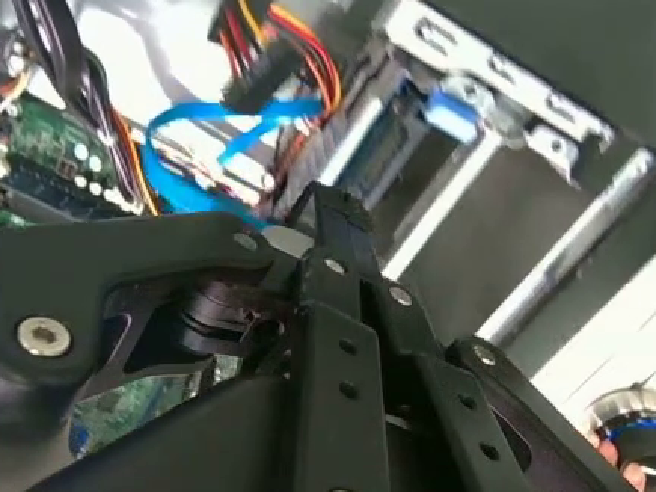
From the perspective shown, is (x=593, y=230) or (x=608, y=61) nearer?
(x=608, y=61)

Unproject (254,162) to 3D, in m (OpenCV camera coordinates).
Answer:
(-0.038, -0.043, 0.305)

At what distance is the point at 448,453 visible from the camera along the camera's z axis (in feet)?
0.28

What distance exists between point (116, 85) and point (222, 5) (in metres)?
0.17

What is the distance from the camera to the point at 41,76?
0.32 metres

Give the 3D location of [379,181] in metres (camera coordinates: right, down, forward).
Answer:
(0.017, -0.022, 0.209)

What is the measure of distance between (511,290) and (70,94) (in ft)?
0.65

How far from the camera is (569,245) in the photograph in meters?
0.21

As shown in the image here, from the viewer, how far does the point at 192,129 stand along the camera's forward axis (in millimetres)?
301

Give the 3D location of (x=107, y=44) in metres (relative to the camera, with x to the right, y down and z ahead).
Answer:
(-0.123, -0.112, 0.327)

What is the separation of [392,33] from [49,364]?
5.42 inches

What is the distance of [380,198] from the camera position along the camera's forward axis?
0.694ft

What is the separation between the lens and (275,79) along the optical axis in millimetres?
160

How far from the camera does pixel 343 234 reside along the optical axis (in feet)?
0.47

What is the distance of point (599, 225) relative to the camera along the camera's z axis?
0.20m

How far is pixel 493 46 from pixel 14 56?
231mm

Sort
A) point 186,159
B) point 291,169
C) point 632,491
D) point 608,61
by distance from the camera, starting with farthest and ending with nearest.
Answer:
point 186,159 > point 291,169 > point 608,61 > point 632,491

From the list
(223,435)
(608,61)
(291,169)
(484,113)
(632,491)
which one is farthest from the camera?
(291,169)

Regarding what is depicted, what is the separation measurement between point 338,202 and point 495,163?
0.615 feet

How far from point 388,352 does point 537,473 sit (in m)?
0.03

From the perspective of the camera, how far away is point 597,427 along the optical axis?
46.0cm

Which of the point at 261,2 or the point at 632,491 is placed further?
the point at 261,2

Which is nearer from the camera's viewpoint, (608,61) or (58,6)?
(608,61)
